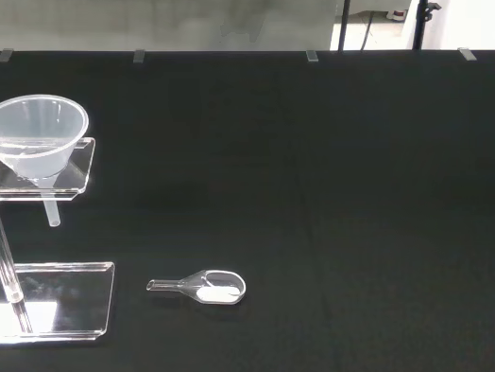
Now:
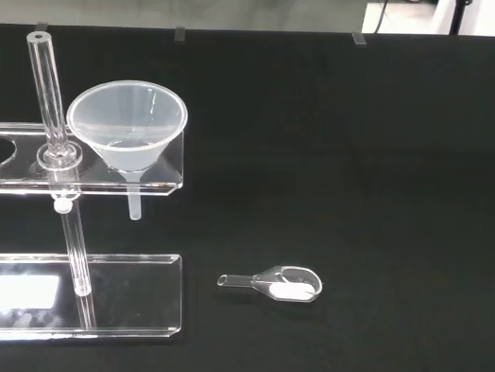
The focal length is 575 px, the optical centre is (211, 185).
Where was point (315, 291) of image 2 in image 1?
[240, 293]
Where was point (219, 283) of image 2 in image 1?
[147, 288]
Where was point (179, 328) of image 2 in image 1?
[104, 331]
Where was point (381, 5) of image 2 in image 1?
[365, 24]
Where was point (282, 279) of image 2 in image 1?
[206, 283]
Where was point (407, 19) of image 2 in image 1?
[391, 37]
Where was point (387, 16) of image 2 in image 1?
[372, 35]
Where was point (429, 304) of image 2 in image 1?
[350, 303]
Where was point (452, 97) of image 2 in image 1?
[396, 108]
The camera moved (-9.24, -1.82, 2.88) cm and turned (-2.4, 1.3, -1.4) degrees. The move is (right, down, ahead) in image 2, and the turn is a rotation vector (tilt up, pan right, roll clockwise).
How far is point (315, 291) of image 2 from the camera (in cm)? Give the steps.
In image 1: (240, 293)
Lens distortion: small
Corrected for the turn = (240, 293) rotated by (2.4, -1.3, 1.4) degrees = (224, 269)
Parallax in x = 224 − 315 = -91 px
Pixels from centre = 224 − 211 = 13 px
Depth = (focal length × move right − pixels from centre × move ahead) ÷ parallax = (575 × (-9.24) − 13 × 2.88) ÷ (-91) = (-5313 − 37.44) ÷ (-91) = -5350.44 ÷ (-91) = 58.8 cm
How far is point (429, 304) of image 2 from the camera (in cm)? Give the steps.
In image 1: (350, 303)
Lens distortion: small
Corrected for the turn = (350, 303) rotated by (2.4, -1.3, 1.4) degrees = (333, 281)
Parallax in x = 333 − 429 = -96 px
Pixels from centre = 333 − 211 = 122 px
Depth = (focal length × move right − pixels from centre × move ahead) ÷ parallax = (575 × (-9.24) − 122 × 2.88) ÷ (-96) = (-5313 − 351.36) ÷ (-96) = -5664.36 ÷ (-96) = 59.0 cm
